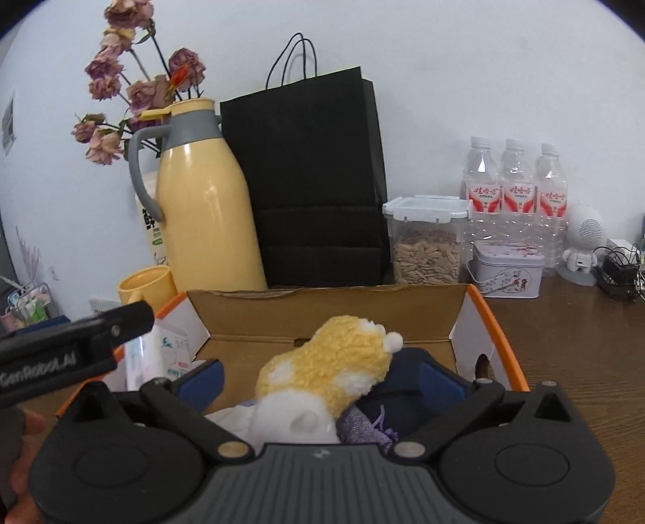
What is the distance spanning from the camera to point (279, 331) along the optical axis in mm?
343

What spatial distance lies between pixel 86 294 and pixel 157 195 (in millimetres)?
1070

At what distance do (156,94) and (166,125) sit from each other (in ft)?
0.347

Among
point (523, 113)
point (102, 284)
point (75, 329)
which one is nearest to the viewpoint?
point (75, 329)

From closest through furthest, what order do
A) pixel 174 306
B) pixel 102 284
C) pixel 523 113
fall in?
pixel 174 306 → pixel 523 113 → pixel 102 284

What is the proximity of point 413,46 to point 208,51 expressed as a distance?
0.417 metres

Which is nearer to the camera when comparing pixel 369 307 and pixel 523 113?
pixel 369 307

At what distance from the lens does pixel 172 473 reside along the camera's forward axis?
44mm

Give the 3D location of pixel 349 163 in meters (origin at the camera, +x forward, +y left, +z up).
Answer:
(0.387, -0.037, 0.175)

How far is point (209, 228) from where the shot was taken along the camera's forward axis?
1.176 feet

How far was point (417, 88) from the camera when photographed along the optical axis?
397mm

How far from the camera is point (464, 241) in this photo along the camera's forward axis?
0.373 metres

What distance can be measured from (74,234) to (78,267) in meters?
0.160

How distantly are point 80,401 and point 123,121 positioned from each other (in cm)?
60.1

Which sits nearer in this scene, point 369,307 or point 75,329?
point 75,329

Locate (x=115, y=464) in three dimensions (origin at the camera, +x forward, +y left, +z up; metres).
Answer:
(0.042, 0.042, -0.035)

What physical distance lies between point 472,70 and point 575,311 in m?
0.411

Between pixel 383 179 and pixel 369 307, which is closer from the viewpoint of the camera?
pixel 369 307

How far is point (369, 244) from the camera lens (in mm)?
432

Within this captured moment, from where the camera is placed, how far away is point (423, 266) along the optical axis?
1.313ft

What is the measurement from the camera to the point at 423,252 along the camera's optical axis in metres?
0.390

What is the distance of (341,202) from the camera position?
1.375 ft

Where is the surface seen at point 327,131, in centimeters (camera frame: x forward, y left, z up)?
(37.9, -0.6, 22.3)
